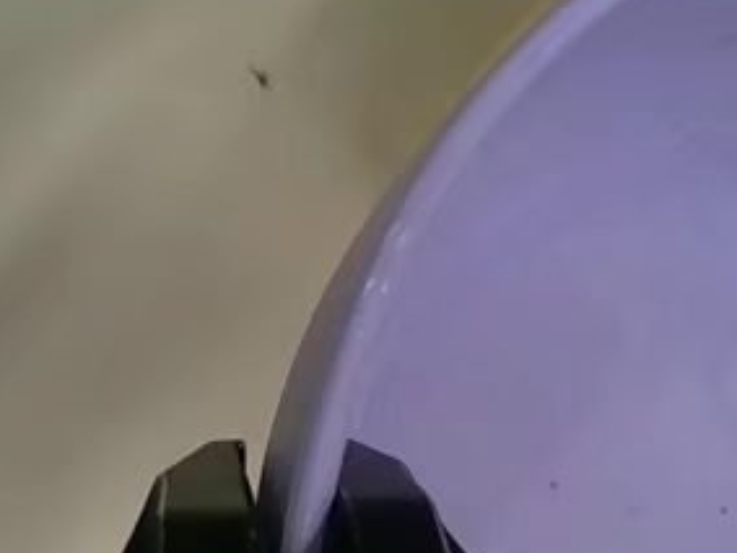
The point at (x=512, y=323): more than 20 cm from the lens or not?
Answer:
No
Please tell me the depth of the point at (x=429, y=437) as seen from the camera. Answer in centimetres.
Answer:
Close to 11.8 cm.
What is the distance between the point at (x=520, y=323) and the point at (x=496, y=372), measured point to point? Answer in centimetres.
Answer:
Roughly 0.6 cm.
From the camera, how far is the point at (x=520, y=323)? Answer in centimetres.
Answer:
Roughly 12.4 cm from the viewpoint.
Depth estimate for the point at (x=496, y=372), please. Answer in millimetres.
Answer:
Maybe 123 mm.
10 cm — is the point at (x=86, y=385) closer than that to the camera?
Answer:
No
